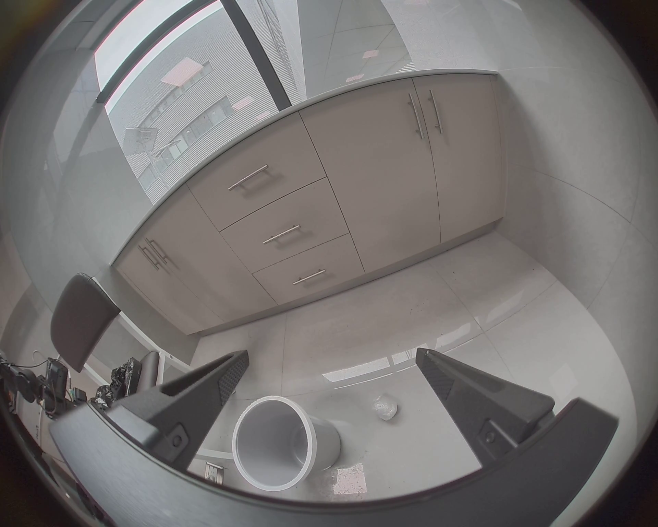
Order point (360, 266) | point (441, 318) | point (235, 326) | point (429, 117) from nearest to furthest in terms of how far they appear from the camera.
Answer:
point (429, 117) < point (441, 318) < point (360, 266) < point (235, 326)

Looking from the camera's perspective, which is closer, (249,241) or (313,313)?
(249,241)

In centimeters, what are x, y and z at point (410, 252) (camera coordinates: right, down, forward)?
(35.5, -5.0, 73.7)

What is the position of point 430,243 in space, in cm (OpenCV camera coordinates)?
(44.6, -8.8, 71.9)

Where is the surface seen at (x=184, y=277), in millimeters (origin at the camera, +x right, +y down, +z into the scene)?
(-703, 70, 708)

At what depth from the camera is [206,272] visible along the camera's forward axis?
2.313 ft

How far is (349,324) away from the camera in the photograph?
29.62 inches

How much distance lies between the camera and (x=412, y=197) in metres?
0.592

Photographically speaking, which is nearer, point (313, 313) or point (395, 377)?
point (395, 377)

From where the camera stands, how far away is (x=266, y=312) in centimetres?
96.5

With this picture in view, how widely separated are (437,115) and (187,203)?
3.026 feet

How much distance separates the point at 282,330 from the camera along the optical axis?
0.877 m

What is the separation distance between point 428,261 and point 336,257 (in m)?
0.489

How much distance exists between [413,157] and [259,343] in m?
1.079

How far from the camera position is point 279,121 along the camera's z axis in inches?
16.66

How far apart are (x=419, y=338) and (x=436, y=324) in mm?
84

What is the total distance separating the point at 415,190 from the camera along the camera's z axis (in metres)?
0.579

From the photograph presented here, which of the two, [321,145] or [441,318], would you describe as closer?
[321,145]

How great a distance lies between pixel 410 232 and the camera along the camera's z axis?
0.679 meters

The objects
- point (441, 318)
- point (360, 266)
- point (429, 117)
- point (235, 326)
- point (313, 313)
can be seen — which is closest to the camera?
point (429, 117)

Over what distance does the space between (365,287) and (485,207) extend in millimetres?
694

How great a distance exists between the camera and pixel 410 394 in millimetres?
447

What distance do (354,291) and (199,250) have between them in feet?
2.439
